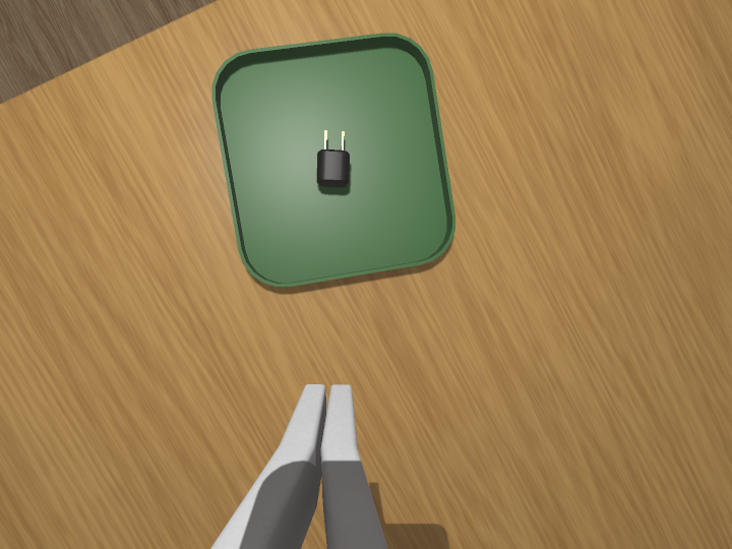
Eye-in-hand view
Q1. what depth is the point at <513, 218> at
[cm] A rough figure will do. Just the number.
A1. 36

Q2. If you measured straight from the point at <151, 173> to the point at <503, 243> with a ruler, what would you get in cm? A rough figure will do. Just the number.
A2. 28

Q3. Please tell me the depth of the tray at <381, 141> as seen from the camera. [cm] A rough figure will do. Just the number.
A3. 35

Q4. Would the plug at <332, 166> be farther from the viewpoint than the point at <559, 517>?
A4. no

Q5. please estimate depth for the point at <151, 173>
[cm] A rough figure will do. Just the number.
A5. 34

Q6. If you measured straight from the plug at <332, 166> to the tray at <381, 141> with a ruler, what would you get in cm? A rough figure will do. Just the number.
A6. 5

